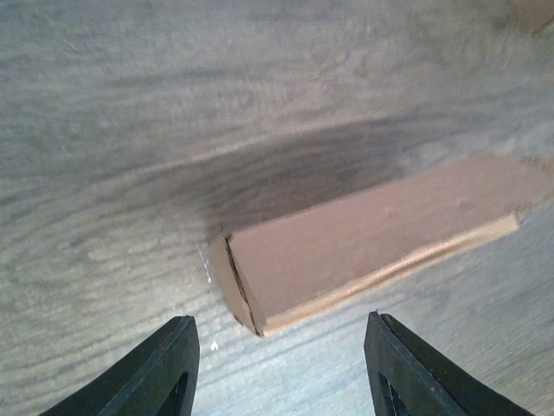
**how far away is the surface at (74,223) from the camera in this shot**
around 9.0 inches

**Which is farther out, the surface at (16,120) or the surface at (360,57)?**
the surface at (360,57)

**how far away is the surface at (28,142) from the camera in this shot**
around 9.0 inches

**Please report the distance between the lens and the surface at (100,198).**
around 9.2 inches

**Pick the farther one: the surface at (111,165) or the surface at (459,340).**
the surface at (459,340)

